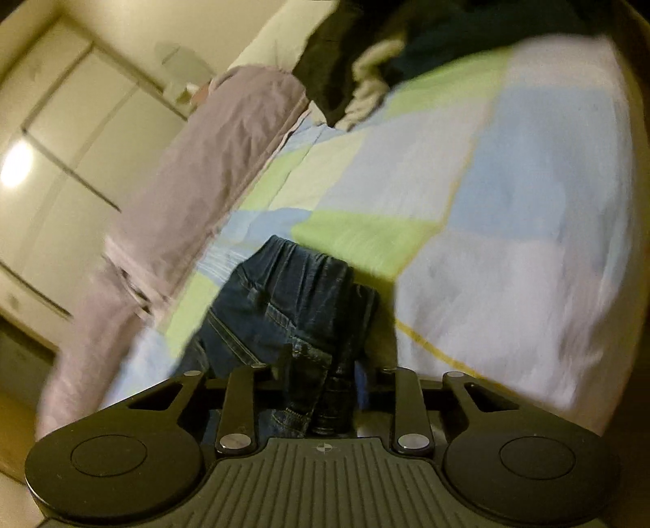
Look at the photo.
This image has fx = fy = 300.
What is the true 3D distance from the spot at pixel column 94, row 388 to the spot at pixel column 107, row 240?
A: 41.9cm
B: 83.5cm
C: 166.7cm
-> A
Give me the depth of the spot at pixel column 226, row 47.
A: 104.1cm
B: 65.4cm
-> A
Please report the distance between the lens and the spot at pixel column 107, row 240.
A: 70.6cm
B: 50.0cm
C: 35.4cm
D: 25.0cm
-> A
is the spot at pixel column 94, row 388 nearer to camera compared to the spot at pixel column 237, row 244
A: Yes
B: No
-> B
